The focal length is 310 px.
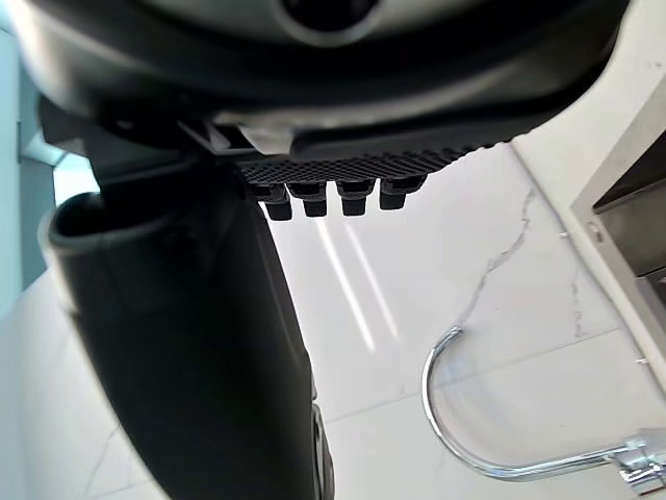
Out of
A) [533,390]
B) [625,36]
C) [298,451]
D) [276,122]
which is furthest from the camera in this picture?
[533,390]

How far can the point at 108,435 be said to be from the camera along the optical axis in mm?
856

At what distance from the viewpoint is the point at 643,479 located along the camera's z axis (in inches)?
12.41

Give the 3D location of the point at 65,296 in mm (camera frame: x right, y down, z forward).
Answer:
(-40, 6, 46)

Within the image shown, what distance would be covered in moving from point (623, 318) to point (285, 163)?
22.51 inches

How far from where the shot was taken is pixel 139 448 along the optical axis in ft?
0.176

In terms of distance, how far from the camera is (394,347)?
58.5cm

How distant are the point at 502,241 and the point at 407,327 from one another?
0.729 feet

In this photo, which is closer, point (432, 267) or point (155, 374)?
point (155, 374)

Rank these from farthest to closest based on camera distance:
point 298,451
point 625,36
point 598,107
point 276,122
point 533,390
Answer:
point 533,390, point 598,107, point 625,36, point 298,451, point 276,122

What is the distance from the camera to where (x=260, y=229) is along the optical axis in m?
0.063

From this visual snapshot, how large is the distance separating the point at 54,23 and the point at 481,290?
57.5 centimetres

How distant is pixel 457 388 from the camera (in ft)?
1.728

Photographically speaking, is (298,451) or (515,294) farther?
(515,294)

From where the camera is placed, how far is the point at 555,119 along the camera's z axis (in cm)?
43.8

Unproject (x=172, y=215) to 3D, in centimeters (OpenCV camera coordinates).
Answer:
(-2.4, -0.6, 4.6)

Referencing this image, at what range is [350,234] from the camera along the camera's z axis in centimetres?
66.1

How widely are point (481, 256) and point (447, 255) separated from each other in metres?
0.055

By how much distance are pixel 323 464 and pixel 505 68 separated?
0.332 feet

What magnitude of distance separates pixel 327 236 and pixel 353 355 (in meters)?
0.253

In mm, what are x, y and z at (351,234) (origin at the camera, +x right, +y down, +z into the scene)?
(27, -43, 660)

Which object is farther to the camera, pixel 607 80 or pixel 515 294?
pixel 515 294

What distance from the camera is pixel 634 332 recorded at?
1.427 ft
